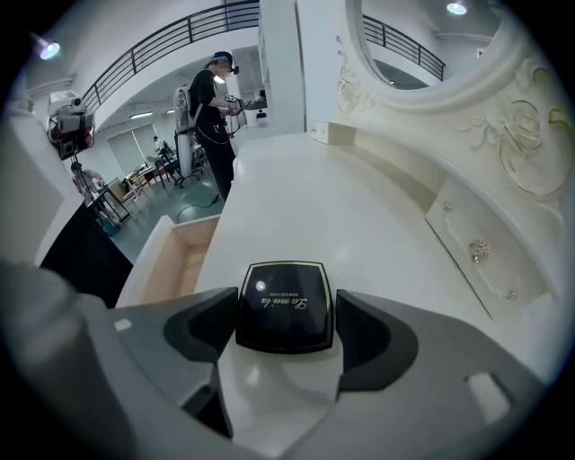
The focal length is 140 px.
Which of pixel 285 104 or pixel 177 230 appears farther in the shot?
pixel 285 104

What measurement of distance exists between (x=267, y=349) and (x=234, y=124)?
8.013 ft

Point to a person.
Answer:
(216, 108)

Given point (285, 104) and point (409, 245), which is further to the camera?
point (285, 104)

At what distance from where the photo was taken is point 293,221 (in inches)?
6.46

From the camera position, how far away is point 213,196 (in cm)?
161.1

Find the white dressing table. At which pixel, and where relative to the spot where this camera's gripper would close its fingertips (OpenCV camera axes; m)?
(359, 225), offset (0.091, -0.058, 0.042)

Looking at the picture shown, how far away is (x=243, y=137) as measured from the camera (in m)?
0.928

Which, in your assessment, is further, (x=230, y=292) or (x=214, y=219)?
(x=214, y=219)

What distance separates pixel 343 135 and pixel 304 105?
30.29 inches

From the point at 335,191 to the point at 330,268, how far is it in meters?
0.130

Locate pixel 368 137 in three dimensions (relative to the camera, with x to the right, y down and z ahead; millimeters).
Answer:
(235, -268, 318)

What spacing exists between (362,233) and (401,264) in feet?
0.170

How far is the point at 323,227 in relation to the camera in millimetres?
152

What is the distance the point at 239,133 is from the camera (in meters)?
0.902

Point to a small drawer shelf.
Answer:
(476, 242)

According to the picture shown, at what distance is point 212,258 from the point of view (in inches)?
5.36

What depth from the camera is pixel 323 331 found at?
8.4 cm

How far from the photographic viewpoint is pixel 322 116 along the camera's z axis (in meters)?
0.549

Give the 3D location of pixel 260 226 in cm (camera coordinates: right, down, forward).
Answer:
(-3.4, -0.3, 16.4)

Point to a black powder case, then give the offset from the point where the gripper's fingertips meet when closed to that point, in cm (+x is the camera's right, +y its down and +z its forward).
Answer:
(284, 302), offset (0.4, 0.2, -1.2)
